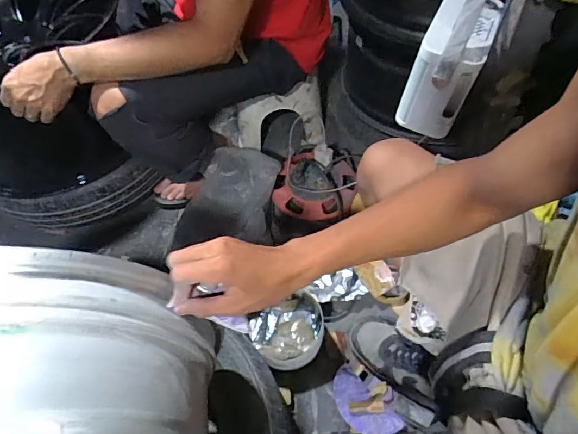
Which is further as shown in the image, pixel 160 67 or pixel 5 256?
pixel 160 67

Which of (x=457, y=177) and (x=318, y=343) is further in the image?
(x=318, y=343)

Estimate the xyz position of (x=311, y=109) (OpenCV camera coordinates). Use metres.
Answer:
(0.056, -0.269, 1.041)

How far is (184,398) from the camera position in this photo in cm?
44.6

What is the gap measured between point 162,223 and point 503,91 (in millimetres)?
767

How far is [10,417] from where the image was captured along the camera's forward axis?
0.328 meters

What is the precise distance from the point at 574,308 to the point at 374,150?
1.226ft

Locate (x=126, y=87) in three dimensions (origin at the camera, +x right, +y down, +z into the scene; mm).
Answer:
(-265, -212, 682)

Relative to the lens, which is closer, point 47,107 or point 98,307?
point 98,307

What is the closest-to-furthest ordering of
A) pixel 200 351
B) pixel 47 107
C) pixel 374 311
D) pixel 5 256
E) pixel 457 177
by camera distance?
pixel 5 256 < pixel 457 177 < pixel 200 351 < pixel 47 107 < pixel 374 311

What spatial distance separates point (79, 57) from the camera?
0.648 metres

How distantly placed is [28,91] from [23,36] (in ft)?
1.275

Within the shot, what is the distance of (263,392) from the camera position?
25.30 inches

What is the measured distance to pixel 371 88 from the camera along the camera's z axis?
3.454 feet

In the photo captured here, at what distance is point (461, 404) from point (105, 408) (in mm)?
396

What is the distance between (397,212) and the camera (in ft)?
1.449

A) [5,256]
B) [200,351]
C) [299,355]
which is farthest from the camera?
[299,355]

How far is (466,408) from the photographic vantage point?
489mm

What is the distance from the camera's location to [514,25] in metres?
0.592

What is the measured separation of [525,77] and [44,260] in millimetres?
711

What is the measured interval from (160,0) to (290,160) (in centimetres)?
51.6

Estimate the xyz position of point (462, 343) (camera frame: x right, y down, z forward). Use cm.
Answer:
(21.4, 15.5, 51.4)

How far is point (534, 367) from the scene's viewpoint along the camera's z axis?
0.375 metres
